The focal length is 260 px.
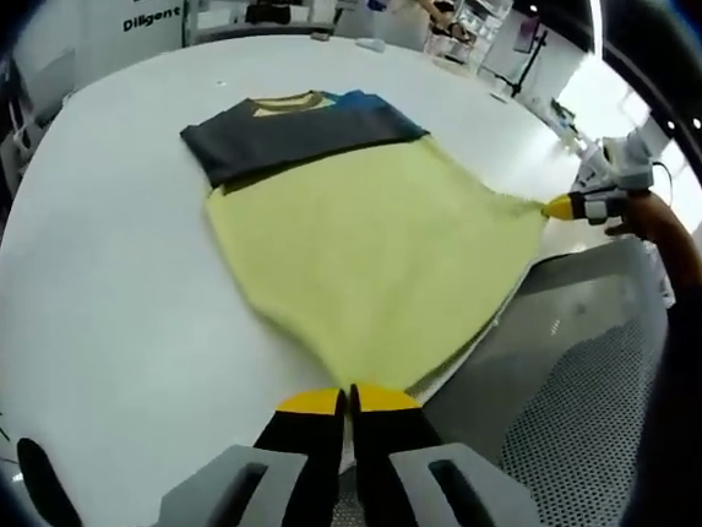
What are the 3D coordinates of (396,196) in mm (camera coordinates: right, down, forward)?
(51, -75, 282)

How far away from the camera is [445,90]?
672 millimetres

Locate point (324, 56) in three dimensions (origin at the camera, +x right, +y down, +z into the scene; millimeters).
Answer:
(-78, -609, 586)

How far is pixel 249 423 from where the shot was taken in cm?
13.7

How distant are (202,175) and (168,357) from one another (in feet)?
0.619

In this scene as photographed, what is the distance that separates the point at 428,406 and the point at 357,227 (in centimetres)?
16.8

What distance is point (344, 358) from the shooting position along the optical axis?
0.552 feet

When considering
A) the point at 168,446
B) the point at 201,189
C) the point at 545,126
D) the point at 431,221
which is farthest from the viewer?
the point at 545,126

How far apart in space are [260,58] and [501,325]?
772mm

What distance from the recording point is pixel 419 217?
0.273 meters

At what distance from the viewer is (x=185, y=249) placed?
189 millimetres

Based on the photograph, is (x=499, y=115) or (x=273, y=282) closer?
(x=273, y=282)

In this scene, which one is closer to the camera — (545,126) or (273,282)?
(273,282)

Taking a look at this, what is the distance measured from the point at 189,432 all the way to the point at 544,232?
520 millimetres

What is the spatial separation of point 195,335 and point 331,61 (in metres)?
0.739

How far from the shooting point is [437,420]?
165 millimetres

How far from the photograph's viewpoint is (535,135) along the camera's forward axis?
2.608ft

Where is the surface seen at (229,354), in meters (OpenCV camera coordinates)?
(-0.084, 0.063, 0.158)

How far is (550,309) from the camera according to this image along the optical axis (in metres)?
0.237

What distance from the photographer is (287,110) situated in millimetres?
330

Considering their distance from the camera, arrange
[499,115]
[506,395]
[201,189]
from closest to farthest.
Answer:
[506,395], [201,189], [499,115]

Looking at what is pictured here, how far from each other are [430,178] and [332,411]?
312 mm

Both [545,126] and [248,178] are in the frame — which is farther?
[545,126]
